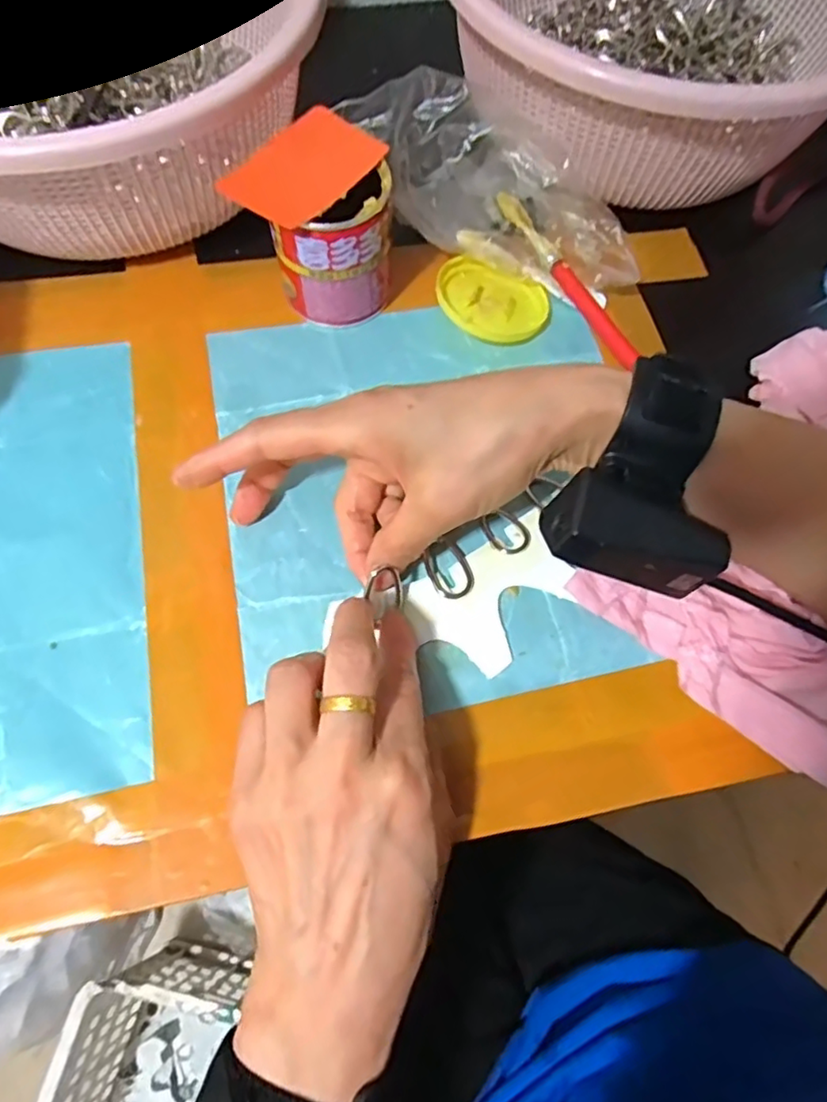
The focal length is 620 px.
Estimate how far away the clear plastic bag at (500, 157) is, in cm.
35.7
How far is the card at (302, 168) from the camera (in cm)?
31.3
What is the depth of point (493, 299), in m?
0.357
